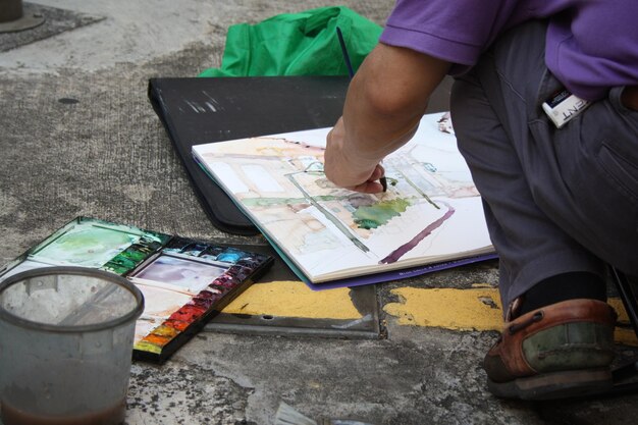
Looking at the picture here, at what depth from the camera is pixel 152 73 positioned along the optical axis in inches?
129

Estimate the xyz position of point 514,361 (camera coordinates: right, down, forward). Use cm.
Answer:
(35, 26, 156)

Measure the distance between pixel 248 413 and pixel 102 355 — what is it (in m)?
0.33

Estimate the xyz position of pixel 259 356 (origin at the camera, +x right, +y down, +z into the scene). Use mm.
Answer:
(-118, 284, 1737)

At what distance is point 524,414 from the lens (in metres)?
1.66

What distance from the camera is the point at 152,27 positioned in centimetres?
377

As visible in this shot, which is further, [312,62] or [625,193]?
[312,62]

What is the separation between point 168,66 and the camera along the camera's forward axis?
3.39 m

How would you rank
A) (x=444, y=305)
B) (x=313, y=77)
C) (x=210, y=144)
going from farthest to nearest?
1. (x=313, y=77)
2. (x=210, y=144)
3. (x=444, y=305)

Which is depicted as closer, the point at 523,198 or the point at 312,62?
the point at 523,198

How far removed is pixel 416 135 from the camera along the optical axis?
8.77 feet

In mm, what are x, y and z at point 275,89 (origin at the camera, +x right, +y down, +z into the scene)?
(-144, -409, 2918)

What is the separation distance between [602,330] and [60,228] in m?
1.22

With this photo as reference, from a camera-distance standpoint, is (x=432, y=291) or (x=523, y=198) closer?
(x=523, y=198)

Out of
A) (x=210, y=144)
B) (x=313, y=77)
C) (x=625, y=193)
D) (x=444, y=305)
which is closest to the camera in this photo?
(x=625, y=193)

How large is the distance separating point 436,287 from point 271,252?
404mm

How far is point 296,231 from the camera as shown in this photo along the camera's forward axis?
82.7 inches

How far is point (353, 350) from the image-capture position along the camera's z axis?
1.80 metres

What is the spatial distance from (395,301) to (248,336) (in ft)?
1.24

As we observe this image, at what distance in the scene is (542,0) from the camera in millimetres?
1556

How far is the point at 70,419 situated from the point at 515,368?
760 millimetres

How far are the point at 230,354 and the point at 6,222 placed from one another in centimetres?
74

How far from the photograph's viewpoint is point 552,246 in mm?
1611
